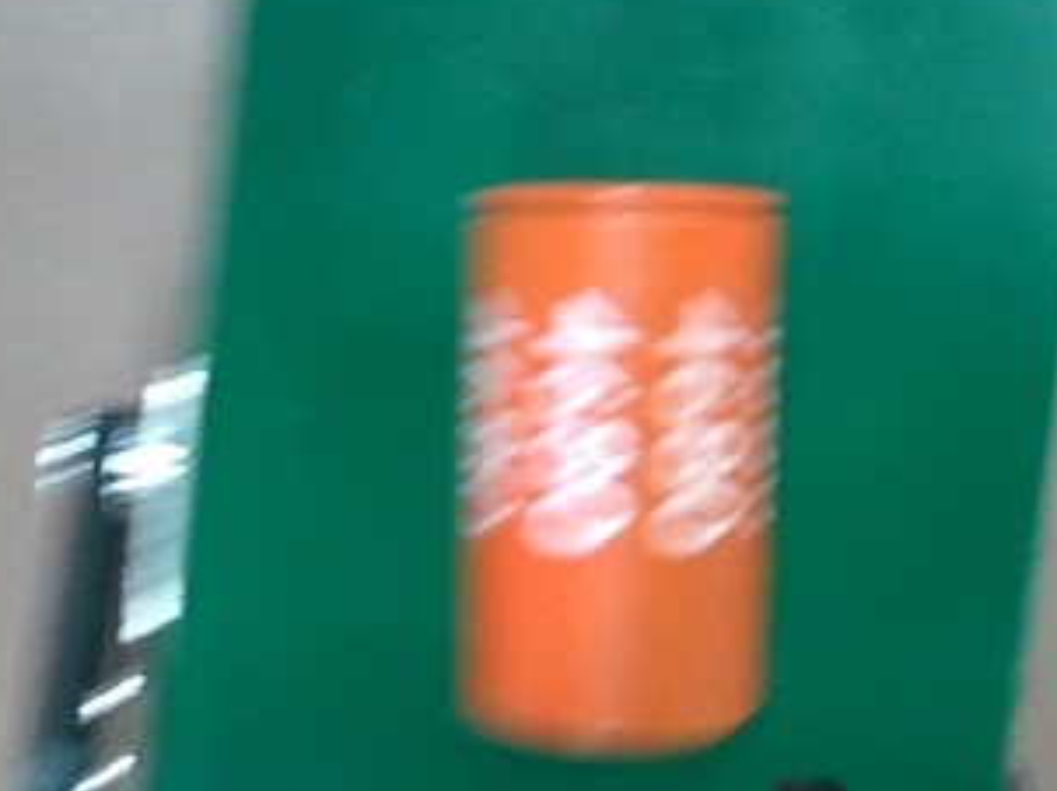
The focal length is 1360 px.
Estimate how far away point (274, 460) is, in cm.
23.2
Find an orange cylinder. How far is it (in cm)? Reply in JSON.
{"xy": [617, 460], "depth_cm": 21.6}
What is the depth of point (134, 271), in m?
0.299
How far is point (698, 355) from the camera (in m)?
0.216
